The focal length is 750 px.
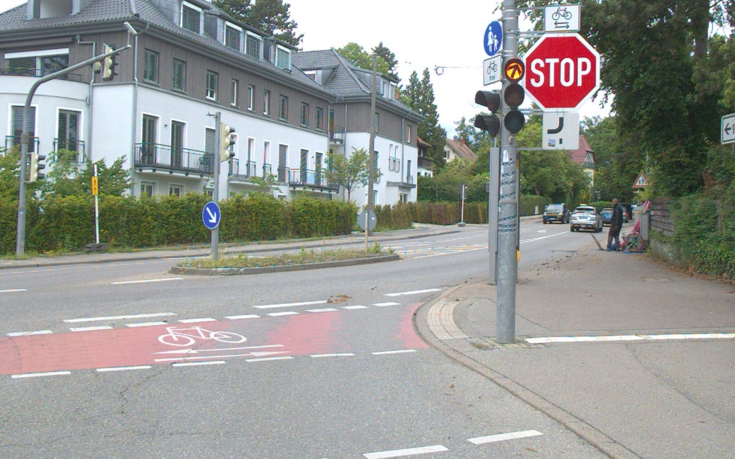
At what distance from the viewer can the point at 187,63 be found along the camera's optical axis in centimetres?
3895

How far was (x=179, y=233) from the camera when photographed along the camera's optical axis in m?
30.2

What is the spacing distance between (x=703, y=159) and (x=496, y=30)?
1216 centimetres

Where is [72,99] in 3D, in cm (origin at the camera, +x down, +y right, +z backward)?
(-580, -1383, -3541)

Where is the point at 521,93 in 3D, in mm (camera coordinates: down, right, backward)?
(-1491, 1774, -8575)

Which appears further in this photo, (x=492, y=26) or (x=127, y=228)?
(x=127, y=228)

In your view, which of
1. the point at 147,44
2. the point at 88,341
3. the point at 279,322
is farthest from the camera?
the point at 147,44

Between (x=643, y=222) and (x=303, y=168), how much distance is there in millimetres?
27723

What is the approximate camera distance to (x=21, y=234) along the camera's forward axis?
24.2 meters

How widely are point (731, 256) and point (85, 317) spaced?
12.3m

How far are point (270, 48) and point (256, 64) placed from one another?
5.06 meters

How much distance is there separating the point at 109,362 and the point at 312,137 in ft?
147

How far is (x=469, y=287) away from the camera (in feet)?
46.3

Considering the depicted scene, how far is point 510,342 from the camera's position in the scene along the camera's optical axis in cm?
882

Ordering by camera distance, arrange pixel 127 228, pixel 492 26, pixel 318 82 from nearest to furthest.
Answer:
pixel 492 26, pixel 127 228, pixel 318 82

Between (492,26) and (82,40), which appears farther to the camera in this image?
(82,40)

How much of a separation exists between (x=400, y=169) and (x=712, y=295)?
5319 cm

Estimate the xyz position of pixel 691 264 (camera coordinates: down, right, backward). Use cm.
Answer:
(79, 758, -1750)

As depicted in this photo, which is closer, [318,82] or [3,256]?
[3,256]

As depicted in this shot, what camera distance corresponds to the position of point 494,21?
878cm

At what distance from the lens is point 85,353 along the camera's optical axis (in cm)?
794

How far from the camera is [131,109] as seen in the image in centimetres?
3519

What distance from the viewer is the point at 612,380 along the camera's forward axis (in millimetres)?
6988
